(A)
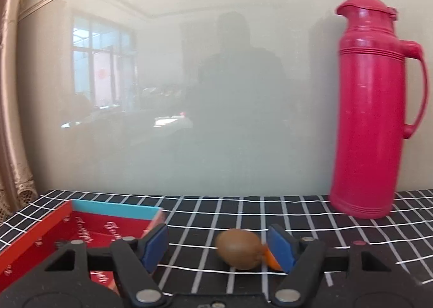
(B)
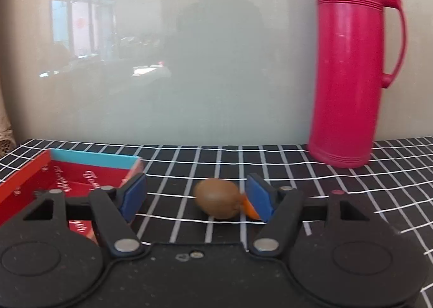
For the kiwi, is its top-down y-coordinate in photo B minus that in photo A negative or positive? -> negative
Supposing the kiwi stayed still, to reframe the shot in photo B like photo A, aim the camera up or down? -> up
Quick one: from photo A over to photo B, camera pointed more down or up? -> down
